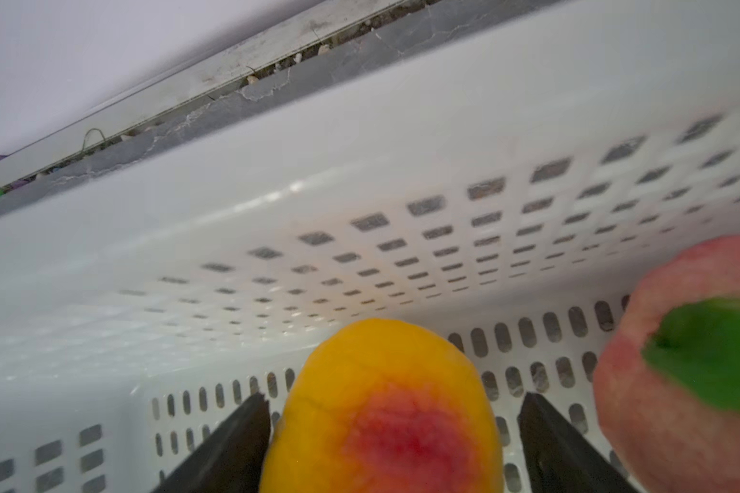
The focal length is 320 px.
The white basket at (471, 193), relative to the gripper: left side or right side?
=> right
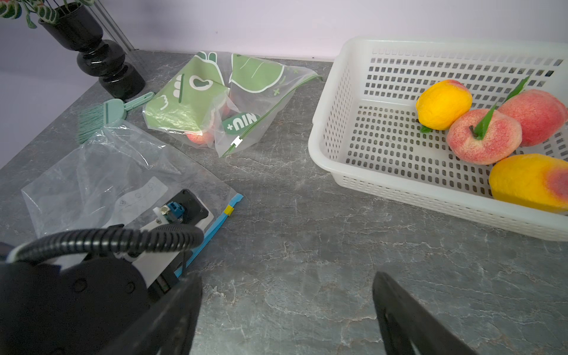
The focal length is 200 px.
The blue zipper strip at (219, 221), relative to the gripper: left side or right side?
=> left
